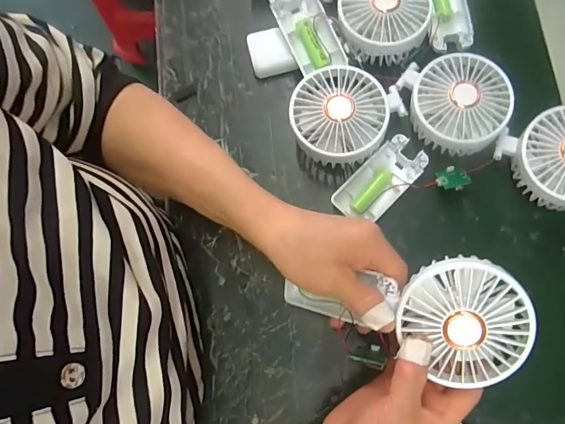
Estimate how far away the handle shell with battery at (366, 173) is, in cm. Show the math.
Opposite edges: (338, 210), (409, 139)
True size: about 9.4 cm
Size in the image = sqrt((409 - 338)^2 + (210 - 139)^2) = 100 px
Focal length: about 400 px
Depth = focal length * true size / size in the image = 400 * 9.4 / 100 = 37.6 cm
